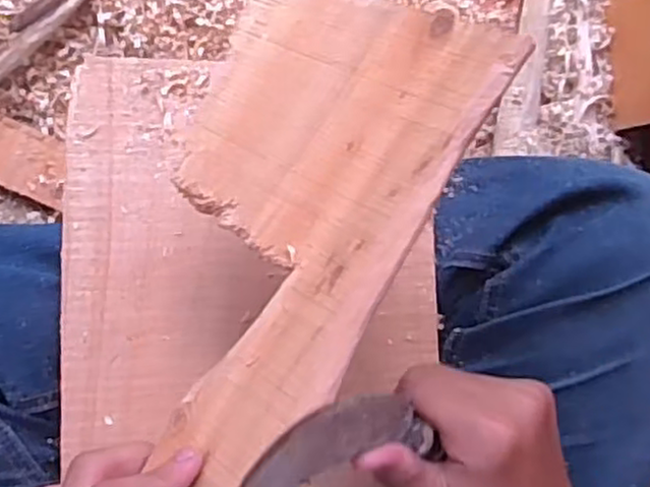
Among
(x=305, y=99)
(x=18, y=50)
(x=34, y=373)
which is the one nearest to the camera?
(x=305, y=99)

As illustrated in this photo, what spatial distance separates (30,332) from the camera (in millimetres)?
377

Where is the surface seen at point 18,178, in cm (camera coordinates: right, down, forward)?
(-22.6, -4.7, 54.4)

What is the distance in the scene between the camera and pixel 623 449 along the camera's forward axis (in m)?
0.415

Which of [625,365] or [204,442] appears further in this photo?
[625,365]

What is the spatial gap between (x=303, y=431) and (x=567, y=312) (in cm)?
20.9

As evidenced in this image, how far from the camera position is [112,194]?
0.385 meters

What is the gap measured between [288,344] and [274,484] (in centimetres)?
5.3

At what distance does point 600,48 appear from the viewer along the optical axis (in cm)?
59.5

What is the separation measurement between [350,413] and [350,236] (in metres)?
0.065

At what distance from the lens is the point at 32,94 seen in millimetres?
549

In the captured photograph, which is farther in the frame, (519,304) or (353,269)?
(519,304)

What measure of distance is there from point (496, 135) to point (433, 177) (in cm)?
34.8

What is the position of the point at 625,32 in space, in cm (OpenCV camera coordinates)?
(23.0, -16.0, 57.4)

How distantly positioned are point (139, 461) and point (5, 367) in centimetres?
11.5

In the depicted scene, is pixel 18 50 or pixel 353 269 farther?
pixel 18 50

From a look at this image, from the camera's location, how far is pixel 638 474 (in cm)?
42.4

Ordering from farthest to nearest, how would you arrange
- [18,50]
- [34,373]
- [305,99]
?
1. [18,50]
2. [34,373]
3. [305,99]

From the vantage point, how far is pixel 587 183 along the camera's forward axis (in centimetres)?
40.8

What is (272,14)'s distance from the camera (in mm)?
305

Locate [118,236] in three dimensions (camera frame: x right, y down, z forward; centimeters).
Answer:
(-10.7, -0.3, 38.2)

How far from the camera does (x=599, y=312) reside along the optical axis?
1.315ft

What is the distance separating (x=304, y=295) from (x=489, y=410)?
9.5cm
